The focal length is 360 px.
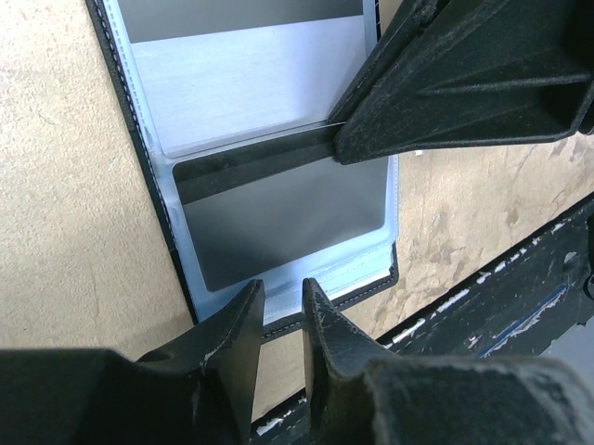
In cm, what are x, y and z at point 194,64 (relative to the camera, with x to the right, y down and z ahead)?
(-3.5, -5.2, 11.6)

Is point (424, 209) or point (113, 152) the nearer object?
point (113, 152)

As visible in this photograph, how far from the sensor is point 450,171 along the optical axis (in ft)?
0.66

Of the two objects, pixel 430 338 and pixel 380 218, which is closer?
pixel 380 218

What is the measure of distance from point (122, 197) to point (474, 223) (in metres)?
0.20

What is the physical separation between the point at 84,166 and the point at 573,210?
0.33 meters

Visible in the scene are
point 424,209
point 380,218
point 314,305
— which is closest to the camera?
point 314,305

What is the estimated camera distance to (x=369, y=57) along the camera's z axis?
0.414 ft

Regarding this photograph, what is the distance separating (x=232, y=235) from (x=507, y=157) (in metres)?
0.18

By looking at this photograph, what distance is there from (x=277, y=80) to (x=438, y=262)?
0.485 ft

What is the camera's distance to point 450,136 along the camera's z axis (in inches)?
5.15

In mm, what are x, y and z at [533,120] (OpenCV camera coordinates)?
(80, -37, 124)

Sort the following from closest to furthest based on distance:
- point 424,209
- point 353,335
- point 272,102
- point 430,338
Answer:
point 353,335 → point 272,102 → point 424,209 → point 430,338

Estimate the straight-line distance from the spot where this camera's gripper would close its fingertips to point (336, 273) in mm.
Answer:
33

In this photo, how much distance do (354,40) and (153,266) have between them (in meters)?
0.12

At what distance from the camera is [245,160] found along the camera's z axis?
0.426 ft

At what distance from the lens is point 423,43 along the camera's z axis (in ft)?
0.34

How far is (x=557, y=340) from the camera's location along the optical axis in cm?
31.6

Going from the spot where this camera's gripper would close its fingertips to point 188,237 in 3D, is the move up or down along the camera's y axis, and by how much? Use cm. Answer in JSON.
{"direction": "up", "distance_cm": 2.0}

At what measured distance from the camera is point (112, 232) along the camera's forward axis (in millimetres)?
124

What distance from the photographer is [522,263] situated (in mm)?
262

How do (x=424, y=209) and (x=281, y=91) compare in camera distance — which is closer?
(x=281, y=91)

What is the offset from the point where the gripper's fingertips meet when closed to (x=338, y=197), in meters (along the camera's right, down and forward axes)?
(0.024, -0.037, 0.005)

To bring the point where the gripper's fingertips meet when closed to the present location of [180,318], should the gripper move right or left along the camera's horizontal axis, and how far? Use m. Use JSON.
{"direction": "left", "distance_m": 0.041}

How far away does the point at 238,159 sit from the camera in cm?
12.9

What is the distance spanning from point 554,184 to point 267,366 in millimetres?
241

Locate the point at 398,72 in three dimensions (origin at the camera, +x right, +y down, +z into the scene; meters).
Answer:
(0.030, -0.048, 0.112)
